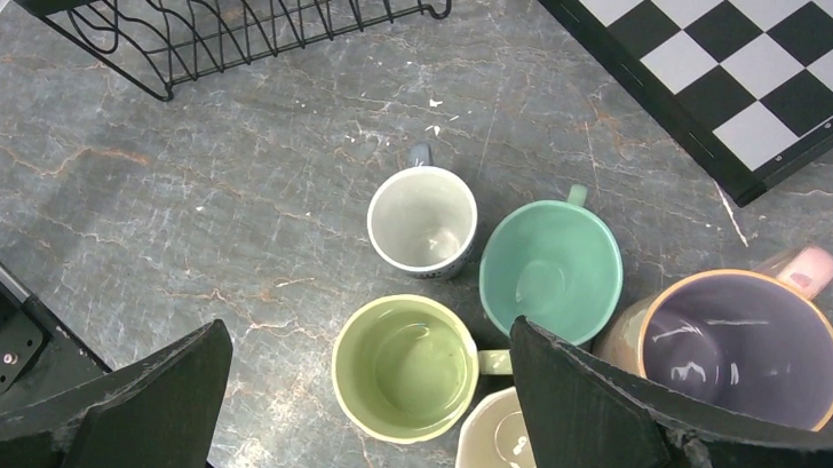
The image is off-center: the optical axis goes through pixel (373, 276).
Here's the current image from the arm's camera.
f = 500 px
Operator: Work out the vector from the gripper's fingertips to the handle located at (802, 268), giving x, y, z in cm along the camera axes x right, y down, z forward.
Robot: 21.7, -2.1, 9.6
